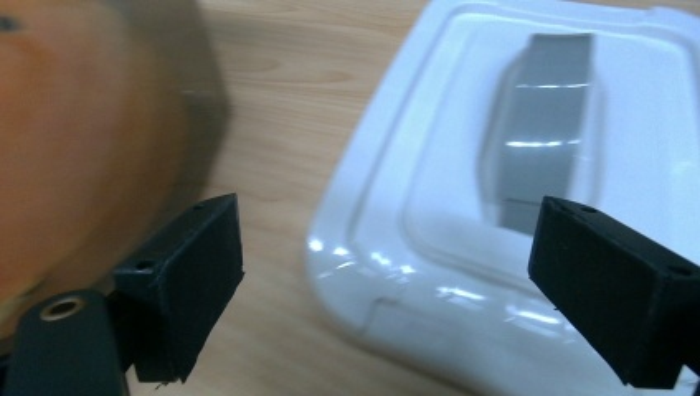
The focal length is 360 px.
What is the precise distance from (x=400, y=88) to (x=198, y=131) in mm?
117

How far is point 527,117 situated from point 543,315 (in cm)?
7.5

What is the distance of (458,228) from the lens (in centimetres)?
15.7

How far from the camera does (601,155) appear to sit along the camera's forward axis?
0.566 feet

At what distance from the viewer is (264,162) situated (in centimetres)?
18.6

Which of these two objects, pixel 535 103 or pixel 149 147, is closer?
pixel 535 103

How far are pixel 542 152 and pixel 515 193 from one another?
0.059 ft

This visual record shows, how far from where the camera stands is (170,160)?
19.2 cm

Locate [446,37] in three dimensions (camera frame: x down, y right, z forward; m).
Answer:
(-0.105, 0.063, 0.233)

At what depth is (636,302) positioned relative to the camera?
0.064 metres

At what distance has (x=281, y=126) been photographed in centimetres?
20.0

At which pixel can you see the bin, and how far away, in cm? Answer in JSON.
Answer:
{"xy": [197, 99], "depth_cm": 21.7}

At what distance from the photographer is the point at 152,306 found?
0.200ft

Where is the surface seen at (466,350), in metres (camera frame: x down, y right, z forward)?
(0.056, 0.043, 0.130)

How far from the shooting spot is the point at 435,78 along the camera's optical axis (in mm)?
212

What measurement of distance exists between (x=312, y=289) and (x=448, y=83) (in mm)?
141

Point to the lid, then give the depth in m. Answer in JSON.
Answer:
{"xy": [512, 165], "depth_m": 0.137}

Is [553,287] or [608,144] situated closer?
[553,287]

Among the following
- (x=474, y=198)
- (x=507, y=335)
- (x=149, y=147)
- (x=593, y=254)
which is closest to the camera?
(x=593, y=254)
